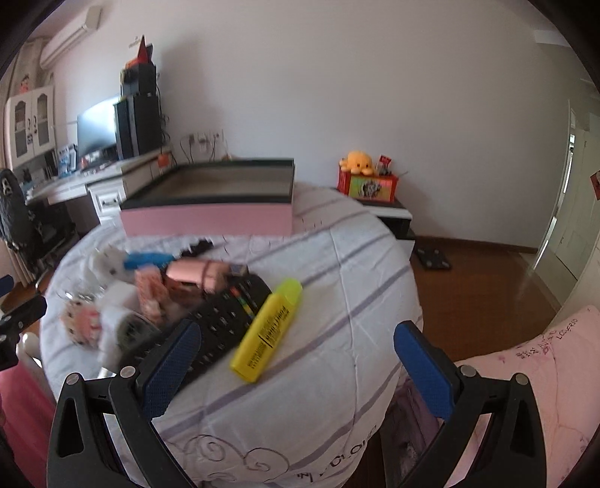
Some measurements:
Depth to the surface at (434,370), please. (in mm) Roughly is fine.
66 mm
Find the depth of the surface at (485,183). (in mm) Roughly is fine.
1334 mm
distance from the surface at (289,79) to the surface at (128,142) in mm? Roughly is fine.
983 mm
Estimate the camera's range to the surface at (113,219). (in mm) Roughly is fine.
361 mm
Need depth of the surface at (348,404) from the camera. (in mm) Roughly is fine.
134 mm
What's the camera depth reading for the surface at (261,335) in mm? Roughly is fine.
162 mm
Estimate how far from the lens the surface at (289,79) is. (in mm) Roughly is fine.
1052 mm
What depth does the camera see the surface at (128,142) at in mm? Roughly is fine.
914 mm
